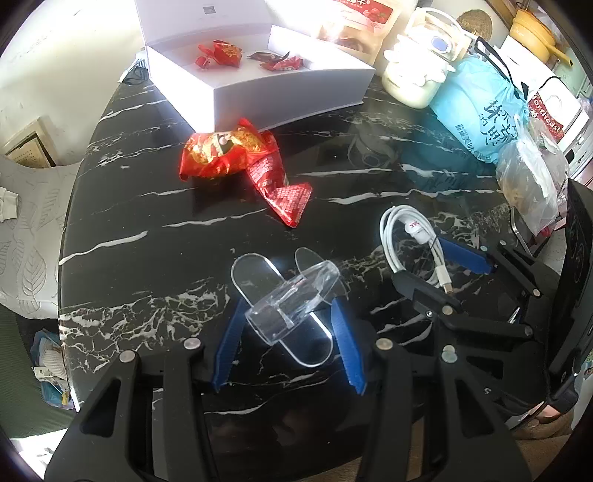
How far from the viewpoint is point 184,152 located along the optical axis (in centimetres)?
13.4

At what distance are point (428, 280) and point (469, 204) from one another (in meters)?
0.155

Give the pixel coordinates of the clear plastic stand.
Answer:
(292, 300)

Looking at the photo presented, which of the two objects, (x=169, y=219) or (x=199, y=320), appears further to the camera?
(x=169, y=219)

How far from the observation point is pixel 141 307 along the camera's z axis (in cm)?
11.4

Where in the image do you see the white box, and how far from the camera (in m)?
(281,92), 0.169 m

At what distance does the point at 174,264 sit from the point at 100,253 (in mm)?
63

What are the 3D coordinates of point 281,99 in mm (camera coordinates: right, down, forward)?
(-6, -124, 177)

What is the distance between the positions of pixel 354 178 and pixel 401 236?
0.065m

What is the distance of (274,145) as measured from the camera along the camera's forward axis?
0.151 metres

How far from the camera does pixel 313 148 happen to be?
0.654 ft

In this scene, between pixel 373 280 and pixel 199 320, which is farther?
pixel 373 280

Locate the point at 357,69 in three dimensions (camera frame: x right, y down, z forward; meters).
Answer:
(0.078, -0.192, 0.199)

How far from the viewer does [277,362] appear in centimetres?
11.6

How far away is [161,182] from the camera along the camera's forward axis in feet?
0.508

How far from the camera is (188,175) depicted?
137mm

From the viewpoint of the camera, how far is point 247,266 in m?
0.139

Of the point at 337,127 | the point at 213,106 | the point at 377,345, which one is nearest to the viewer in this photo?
the point at 377,345

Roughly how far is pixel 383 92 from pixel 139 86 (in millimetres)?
392
